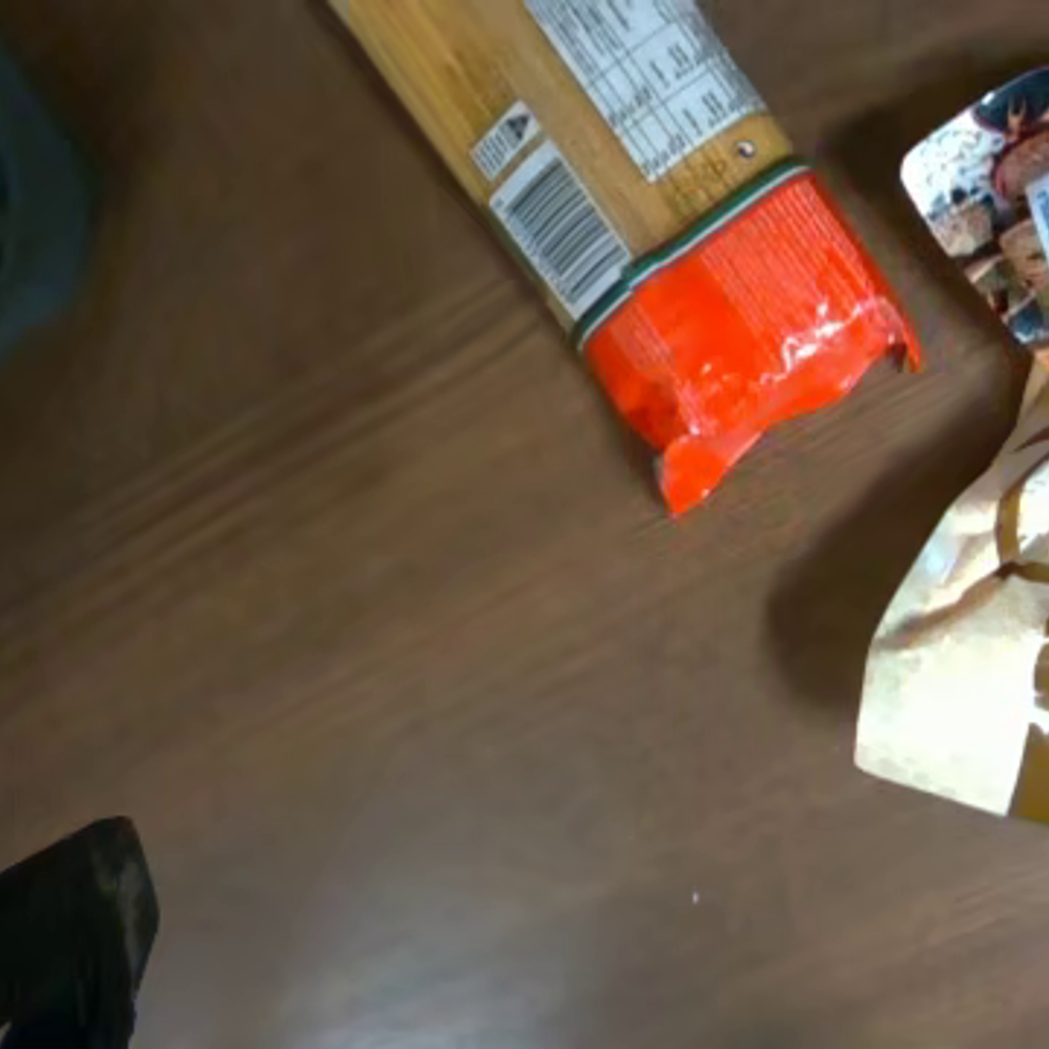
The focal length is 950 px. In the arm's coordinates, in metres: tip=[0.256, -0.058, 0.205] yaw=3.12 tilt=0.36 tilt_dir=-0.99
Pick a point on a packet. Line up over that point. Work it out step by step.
Packet: at (592, 118)
Going straight down, the gripper lands at: (766, 546)
Offset right in the image ≈ -0.049 m
Offset up in the image ≈ 0.124 m
Image right, in the arm's axes = (cos(yaw), sin(yaw)) = (cos(3.12), sin(3.12)) = (-1.000, 0.022)
Image up, in the arm's axes = (-sin(yaw), cos(yaw)) = (-0.022, -1.000)
Move = offset right × image right + offset up × image up = -0.049 × (-1.000, 0.022) + 0.124 × (-0.022, -1.000) = (0.046, -0.125) m
Goal = tip + move = (0.256, -0.058) + (0.046, -0.125) = (0.302, -0.183) m
Length of the move = √(0.046² + (-0.125)²) = 0.133 m
Lined up already (within 0.02 m)? 0.133 ≥ 0.02, so no
